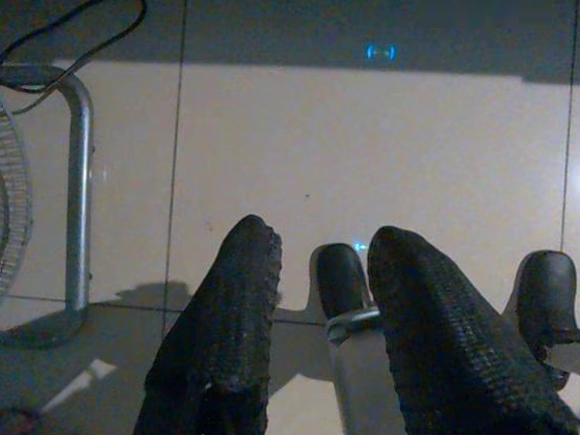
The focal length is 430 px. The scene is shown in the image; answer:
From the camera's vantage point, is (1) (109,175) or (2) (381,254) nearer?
(2) (381,254)

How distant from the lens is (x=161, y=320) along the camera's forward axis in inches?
25.67

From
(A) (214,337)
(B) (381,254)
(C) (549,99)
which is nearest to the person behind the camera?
(A) (214,337)

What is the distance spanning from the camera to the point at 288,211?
0.637 metres

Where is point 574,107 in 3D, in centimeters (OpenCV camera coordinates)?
(40.6, -15.7, 60.0)

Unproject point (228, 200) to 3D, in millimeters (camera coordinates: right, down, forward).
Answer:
(-94, -24, 645)

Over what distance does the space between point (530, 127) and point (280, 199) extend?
1.238 ft

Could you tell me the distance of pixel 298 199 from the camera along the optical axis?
63.6 cm

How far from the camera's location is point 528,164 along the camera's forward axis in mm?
608

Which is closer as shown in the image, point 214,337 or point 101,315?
point 214,337

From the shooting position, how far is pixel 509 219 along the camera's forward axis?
61.2cm

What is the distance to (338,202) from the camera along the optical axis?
63.1cm

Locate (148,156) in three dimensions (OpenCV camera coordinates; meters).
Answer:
(-0.219, -0.094, 0.651)

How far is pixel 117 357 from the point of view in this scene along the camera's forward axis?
0.659m

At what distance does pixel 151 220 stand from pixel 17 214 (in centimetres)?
21.2

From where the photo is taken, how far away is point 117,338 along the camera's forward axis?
0.658m

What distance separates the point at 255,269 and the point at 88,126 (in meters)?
0.643

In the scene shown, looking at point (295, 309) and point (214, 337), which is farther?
point (295, 309)

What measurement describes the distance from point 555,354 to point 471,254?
16.1cm

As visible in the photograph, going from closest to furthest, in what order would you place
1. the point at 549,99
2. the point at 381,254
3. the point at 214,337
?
the point at 214,337, the point at 381,254, the point at 549,99

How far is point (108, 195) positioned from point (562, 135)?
2.227 ft

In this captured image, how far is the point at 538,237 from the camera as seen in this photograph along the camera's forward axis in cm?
60.8

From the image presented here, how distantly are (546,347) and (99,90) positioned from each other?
2.411 ft
